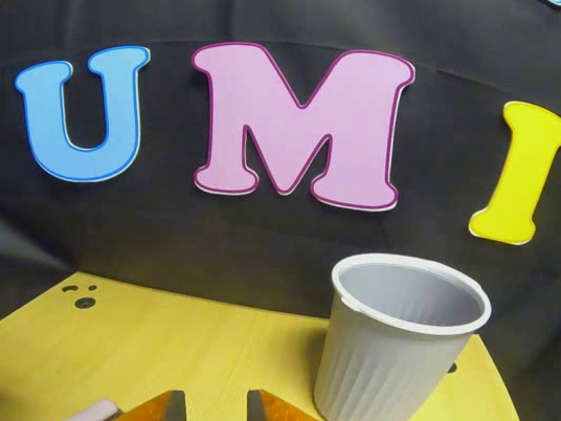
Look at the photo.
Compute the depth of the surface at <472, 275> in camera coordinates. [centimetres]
Approximately 63 cm.
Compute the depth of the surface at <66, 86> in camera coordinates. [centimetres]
Approximately 57 cm.
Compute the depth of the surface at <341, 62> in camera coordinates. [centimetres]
Approximately 51 cm.
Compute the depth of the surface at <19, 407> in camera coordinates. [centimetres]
Approximately 33 cm.
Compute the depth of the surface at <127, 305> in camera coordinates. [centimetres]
Approximately 73 cm.
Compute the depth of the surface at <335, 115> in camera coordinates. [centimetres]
Approximately 55 cm.
